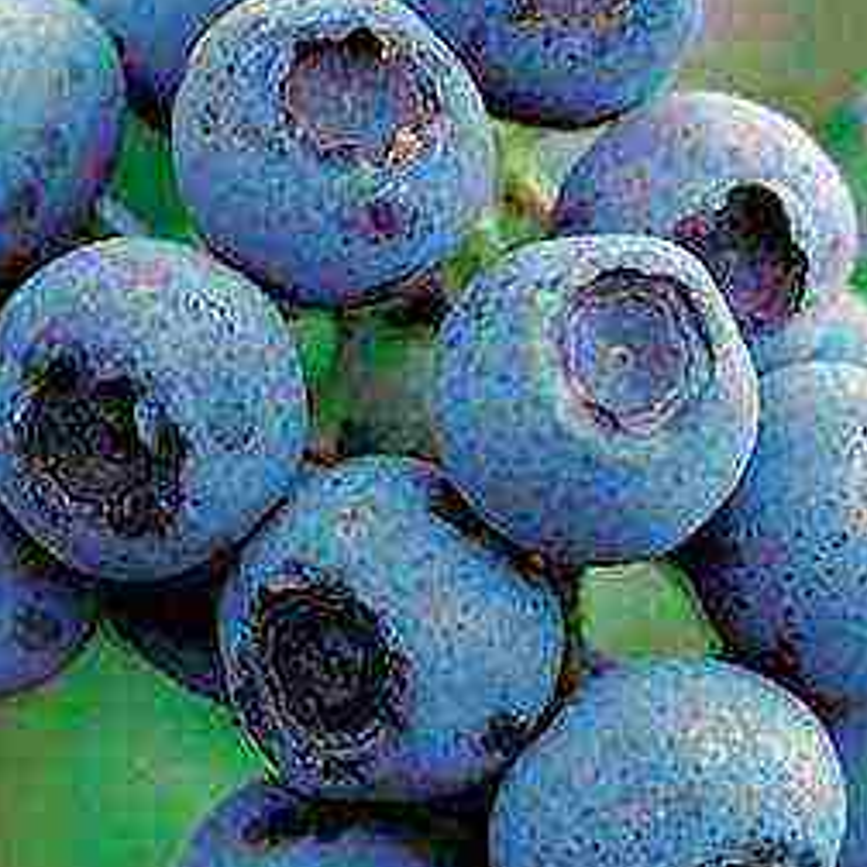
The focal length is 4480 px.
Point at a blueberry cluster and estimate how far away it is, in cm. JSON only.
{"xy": [479, 500], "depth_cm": 18.8}
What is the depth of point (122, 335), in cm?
18.5
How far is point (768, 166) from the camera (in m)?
0.20
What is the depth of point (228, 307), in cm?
18.7
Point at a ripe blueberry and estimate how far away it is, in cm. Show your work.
Location: (139, 407)
Edges: (135, 239), (142, 579)
Span in the image = √((142 − 135)² + (579 − 239)²) = 340 px
Real span ≈ 1.4 cm
Distance = focal length × real span ÷ span in the image = 4480 × 1.4 ÷ 340 = 18.4 cm
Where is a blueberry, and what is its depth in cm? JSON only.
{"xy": [665, 827], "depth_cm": 18.6}
